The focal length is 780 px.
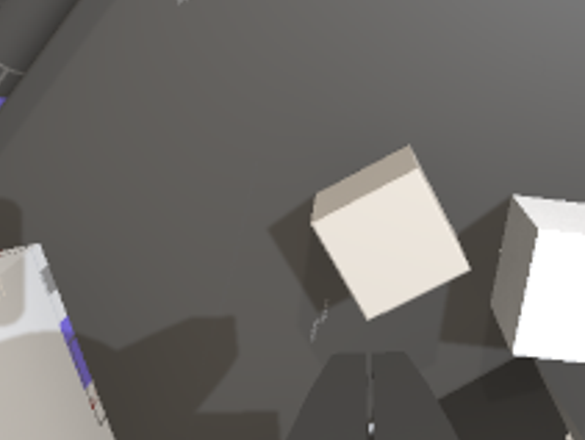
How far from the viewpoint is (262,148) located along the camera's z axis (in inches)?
7.85

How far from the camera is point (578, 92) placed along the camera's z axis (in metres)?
0.189

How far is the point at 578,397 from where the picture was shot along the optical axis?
0.212 m

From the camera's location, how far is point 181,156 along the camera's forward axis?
7.93 inches

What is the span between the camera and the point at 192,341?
21.6 centimetres

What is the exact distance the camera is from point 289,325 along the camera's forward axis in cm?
21.2

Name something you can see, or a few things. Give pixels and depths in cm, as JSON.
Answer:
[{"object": "marker", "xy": [29, 9], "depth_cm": 18.1}, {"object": "cube", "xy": [578, 280], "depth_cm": 17.0}, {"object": "block", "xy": [386, 233], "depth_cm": 17.3}]

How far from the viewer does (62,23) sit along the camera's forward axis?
19.5 centimetres
